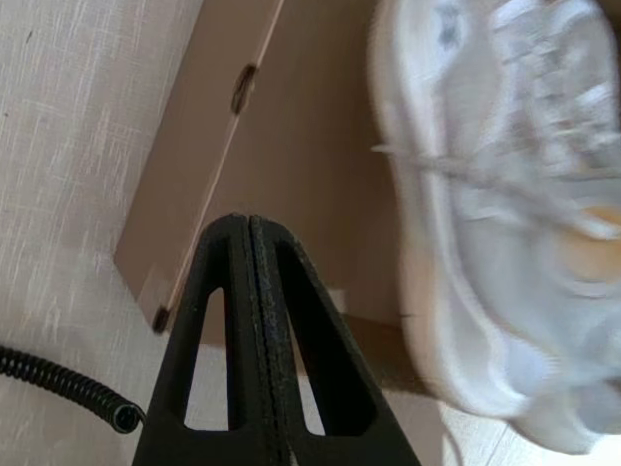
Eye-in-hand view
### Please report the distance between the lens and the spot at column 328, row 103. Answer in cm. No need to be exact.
53 cm

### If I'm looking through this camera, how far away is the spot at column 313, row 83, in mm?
518 mm

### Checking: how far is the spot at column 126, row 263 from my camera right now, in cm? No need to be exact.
47 cm

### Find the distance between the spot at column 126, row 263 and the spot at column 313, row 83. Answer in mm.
200 mm

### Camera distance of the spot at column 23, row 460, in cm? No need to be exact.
52 cm

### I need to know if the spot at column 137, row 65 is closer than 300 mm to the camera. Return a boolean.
false

